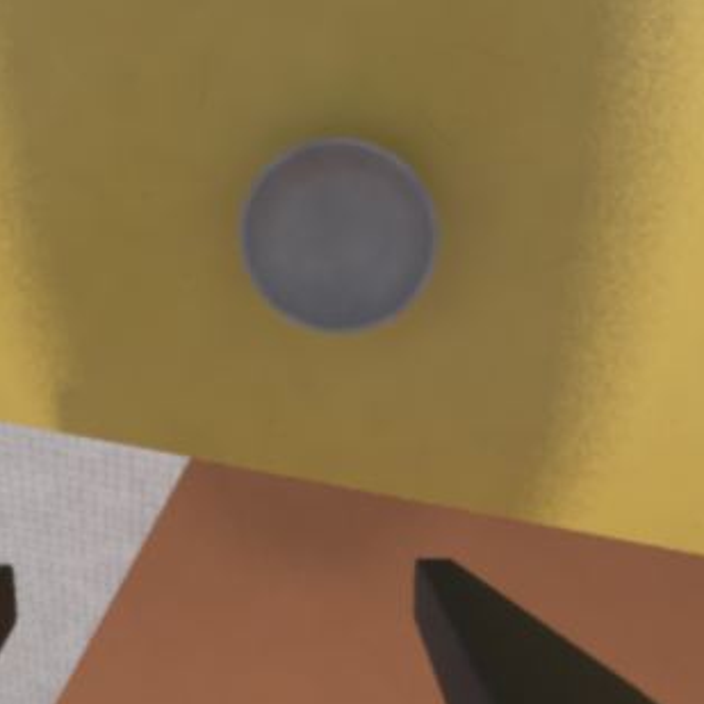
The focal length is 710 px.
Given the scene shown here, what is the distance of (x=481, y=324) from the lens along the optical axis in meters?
0.374

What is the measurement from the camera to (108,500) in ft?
5.012

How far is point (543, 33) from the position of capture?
1.042ft

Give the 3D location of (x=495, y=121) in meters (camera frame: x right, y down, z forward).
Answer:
(0.063, -0.104, 0.333)

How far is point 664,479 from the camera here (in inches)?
15.76

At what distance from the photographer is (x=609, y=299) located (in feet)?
1.190

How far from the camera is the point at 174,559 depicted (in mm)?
839

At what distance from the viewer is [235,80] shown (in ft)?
1.098

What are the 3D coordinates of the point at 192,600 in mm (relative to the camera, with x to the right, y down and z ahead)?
(-182, 282, 786)

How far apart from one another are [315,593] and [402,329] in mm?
542

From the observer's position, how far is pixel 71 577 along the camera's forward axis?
163.7cm
